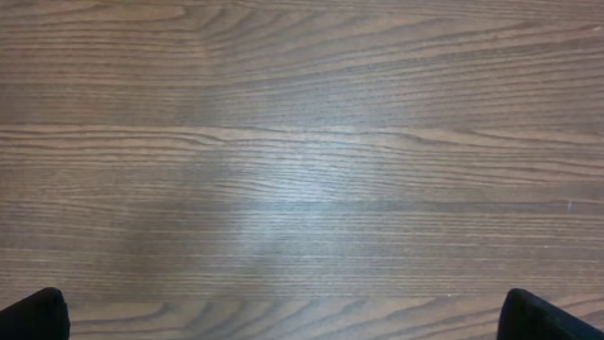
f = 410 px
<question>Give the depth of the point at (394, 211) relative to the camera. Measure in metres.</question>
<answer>Maybe 0.41 m.</answer>
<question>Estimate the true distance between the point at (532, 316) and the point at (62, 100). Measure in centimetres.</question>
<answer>My estimate is 41 cm.</answer>
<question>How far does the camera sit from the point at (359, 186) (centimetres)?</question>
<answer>40 cm.</answer>
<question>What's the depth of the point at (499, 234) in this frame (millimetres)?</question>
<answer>Approximately 417 mm.</answer>
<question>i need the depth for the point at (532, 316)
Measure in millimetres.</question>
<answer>80 mm or so.</answer>
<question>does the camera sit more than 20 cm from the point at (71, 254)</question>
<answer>Yes.</answer>
